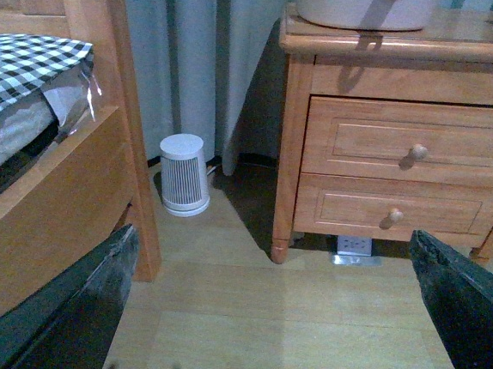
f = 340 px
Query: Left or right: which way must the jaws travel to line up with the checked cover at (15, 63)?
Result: left
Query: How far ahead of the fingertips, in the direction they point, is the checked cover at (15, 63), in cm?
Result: 27.5
